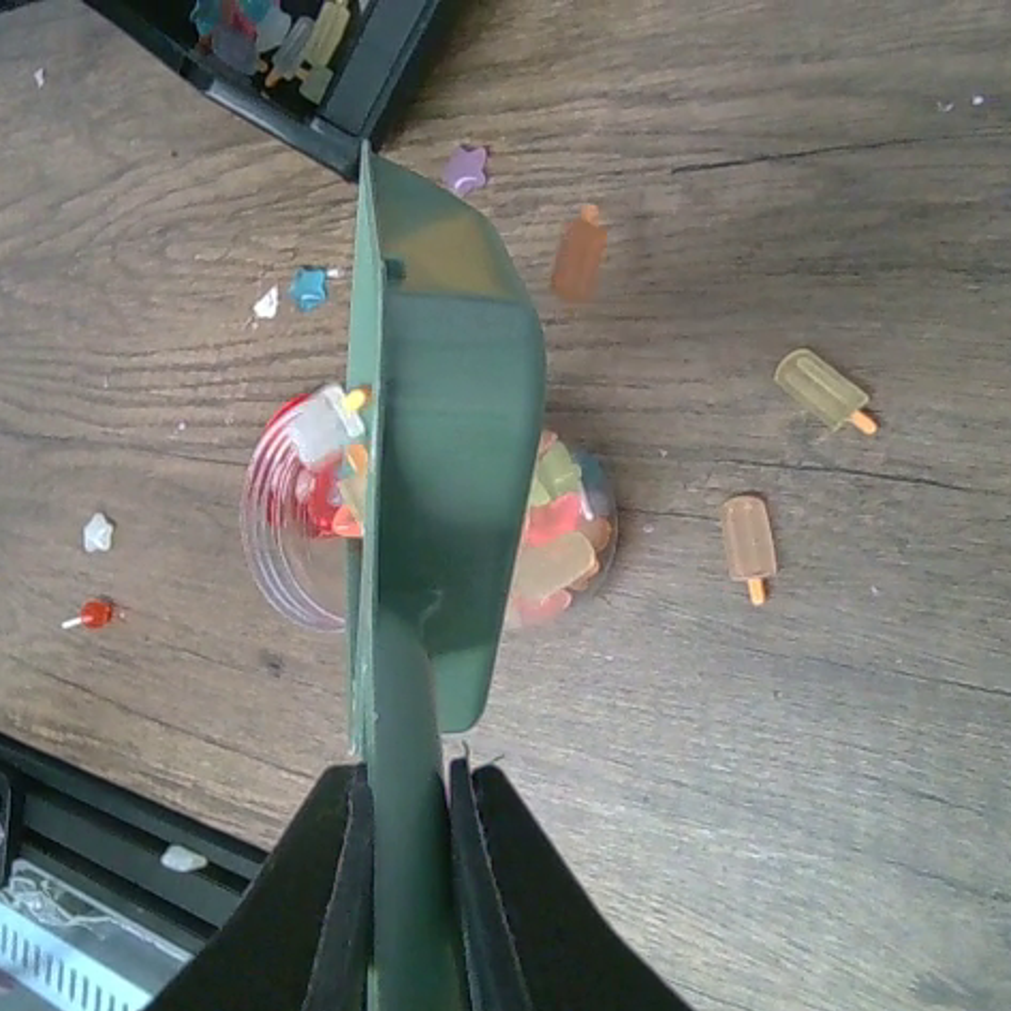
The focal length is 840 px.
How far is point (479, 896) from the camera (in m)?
0.07
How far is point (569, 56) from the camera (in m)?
0.32
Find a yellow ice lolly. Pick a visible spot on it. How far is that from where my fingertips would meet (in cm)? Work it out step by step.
Where the fingertips would meet: pixel (411, 814), depth ≈ 9.5 cm
Yellow ice lolly: pixel (813, 383), depth ≈ 27.0 cm
Ahead = object depth - fingertip depth = 27.0 - 9.5 = 17.5 cm
Right of the fingertips ≈ 13.4 cm
Down from the fingertips ≈ -7.6 cm
Straight-line distance = √(ahead² + right² + down²) = √(17.5² + 13.4² + (-7.6)²) = 23.3 cm
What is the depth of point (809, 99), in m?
0.27
